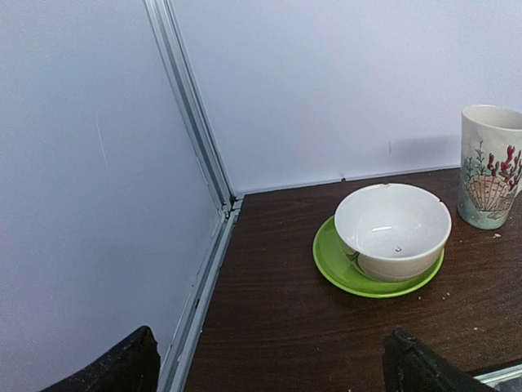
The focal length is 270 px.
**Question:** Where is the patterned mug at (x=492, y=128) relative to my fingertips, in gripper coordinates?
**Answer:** Go 225 mm right, 71 mm up and 160 mm forward.

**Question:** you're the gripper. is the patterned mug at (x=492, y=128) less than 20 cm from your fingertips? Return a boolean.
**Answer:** false

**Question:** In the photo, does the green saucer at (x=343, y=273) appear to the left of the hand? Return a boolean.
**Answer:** false

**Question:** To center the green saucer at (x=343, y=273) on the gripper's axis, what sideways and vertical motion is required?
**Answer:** To line the gripper up with the green saucer at (x=343, y=273) in its own frame, it should move 77 mm right and 92 mm down.

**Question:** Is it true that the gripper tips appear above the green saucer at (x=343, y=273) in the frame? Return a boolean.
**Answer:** False.

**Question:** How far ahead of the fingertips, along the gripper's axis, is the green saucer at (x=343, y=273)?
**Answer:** About 157 mm along the axis.

